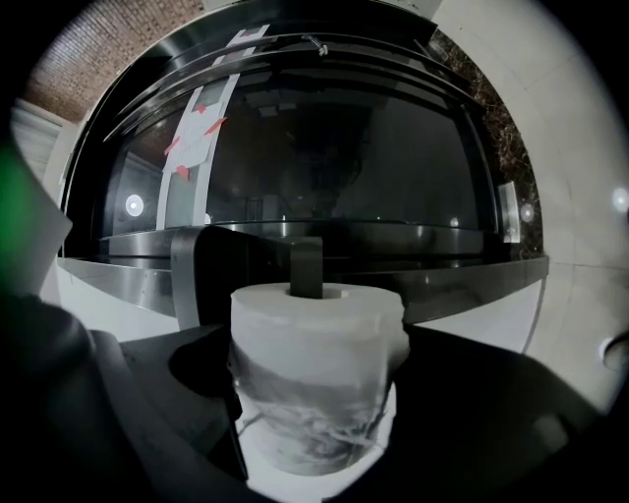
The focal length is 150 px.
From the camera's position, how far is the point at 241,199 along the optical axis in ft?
1.276

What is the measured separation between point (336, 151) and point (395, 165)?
182mm

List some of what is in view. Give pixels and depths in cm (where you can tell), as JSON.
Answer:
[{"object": "toilet paper roll", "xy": [316, 344], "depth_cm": 4.8}, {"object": "holder", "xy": [306, 264]}]

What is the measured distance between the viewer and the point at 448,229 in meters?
0.373

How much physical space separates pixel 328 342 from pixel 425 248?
44.9cm

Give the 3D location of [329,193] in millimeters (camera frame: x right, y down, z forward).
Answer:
(38, -156, 385)

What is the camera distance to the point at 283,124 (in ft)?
1.266

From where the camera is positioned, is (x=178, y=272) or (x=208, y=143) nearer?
(x=178, y=272)

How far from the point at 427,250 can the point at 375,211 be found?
0.189m

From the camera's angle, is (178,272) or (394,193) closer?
(178,272)

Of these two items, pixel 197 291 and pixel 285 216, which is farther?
pixel 285 216

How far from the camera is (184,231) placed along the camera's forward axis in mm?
80

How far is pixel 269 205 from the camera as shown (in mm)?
388

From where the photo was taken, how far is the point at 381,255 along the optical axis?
373mm

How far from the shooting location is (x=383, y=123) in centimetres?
37.8

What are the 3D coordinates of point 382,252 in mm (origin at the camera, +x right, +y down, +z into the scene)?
(178, 7, 373)

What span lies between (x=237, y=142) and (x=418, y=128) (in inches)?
24.80

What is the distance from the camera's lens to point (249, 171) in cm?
38.9
